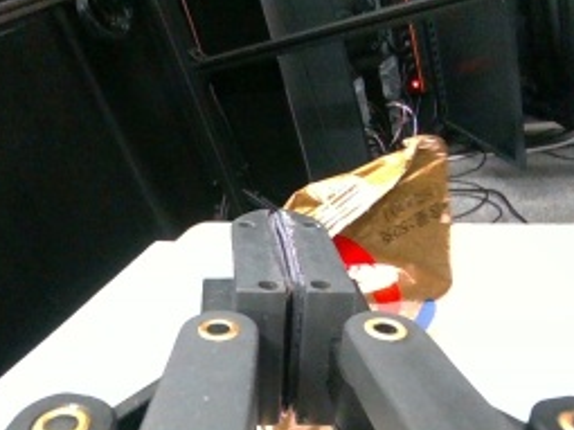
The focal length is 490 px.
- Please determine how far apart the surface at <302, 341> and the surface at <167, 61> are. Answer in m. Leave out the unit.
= 1.48
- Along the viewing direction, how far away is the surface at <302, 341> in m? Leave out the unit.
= 0.08
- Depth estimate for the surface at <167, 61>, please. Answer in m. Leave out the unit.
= 1.44
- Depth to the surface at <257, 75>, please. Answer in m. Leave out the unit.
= 1.49
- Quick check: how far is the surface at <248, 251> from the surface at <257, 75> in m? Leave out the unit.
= 1.46
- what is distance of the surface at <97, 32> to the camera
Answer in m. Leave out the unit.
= 1.27
